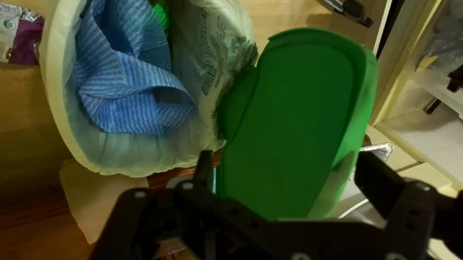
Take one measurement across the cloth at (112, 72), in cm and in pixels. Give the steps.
True span ~ 12.6 cm
Opposite edges: (75, 88), (168, 50)
Span in the image = sqrt((168 - 75)**2 + (88 - 50)**2) = 100 px
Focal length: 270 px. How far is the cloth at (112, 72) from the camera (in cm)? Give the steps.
Distance = focal length * true span / span in the image = 270 * 12.6 / 100 = 34.0 cm
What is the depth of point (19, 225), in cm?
42.6
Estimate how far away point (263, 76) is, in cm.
28.4
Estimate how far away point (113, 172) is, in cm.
35.3
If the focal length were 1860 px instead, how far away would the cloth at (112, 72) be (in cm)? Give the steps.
Distance = focal length * true span / span in the image = 1860 * 12.6 / 100 = 234.4 cm
